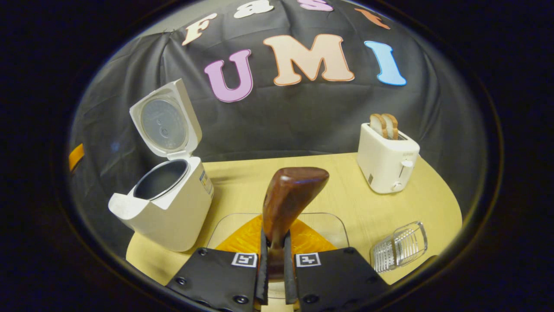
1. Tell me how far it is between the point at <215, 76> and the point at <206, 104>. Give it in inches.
6.9 in
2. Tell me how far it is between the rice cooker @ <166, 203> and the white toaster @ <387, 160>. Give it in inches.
19.3 in
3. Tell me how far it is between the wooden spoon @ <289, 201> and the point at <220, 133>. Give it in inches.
28.6 in
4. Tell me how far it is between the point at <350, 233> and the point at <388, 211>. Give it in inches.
5.2 in
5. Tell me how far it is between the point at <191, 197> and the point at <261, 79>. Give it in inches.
23.4 in
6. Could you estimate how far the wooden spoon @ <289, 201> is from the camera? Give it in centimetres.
7.4 cm
